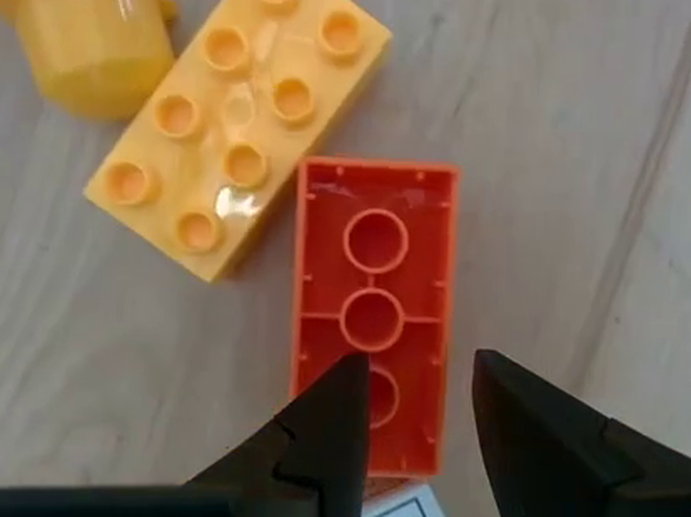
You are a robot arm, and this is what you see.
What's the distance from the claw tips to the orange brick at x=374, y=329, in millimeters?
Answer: 12mm
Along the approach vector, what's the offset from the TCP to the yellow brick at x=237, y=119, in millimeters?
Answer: 15mm
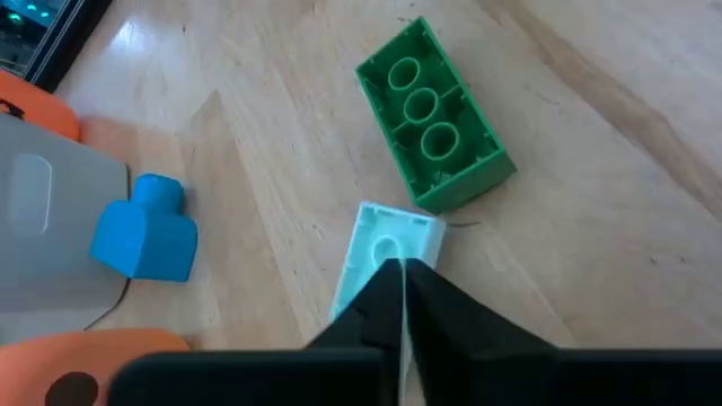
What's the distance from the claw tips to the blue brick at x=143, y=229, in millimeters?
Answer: 154mm
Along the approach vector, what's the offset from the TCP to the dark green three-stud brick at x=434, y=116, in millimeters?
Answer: 27mm
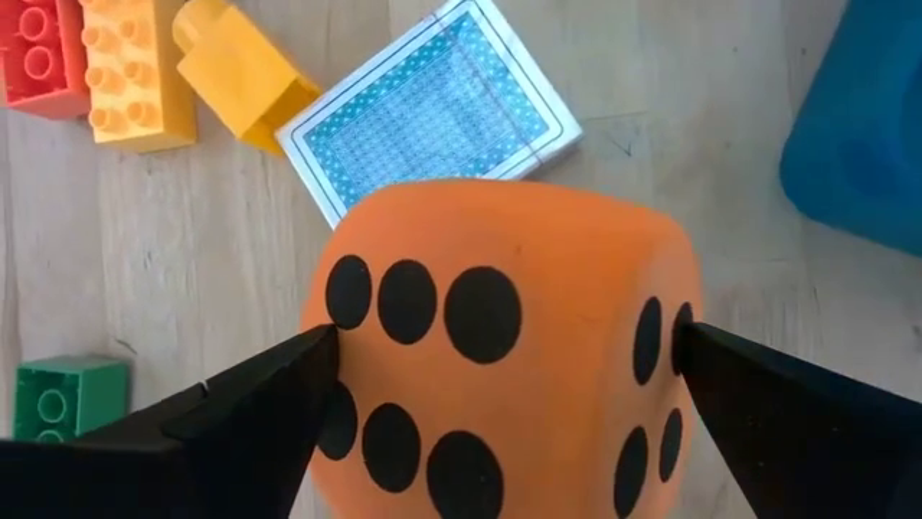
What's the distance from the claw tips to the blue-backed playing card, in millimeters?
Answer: 77mm
